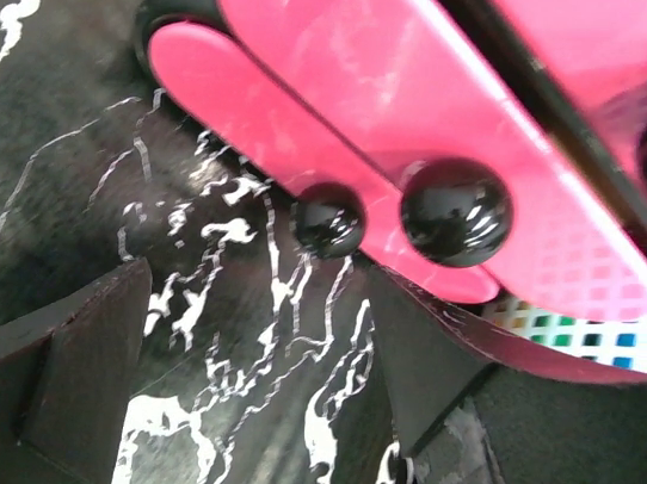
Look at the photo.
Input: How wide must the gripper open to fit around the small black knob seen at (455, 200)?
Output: 2.8 centimeters
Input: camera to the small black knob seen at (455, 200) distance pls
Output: 11.7 centimeters
